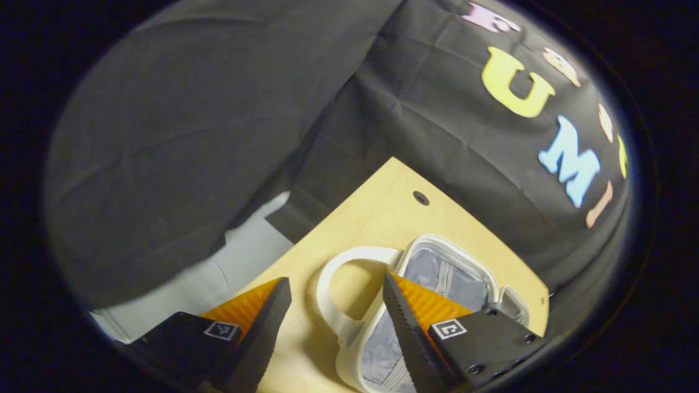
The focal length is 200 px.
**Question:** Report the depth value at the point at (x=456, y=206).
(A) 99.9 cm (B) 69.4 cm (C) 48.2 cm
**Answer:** (B) 69.4 cm

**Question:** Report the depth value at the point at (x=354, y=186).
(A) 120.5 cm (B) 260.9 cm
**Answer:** (A) 120.5 cm

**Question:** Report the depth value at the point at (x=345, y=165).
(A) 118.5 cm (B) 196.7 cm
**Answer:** (A) 118.5 cm

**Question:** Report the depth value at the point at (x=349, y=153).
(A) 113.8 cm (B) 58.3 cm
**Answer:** (A) 113.8 cm

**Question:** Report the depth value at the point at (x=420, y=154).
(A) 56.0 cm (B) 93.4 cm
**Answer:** (B) 93.4 cm

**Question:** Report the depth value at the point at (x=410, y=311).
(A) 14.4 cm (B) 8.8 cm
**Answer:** (B) 8.8 cm

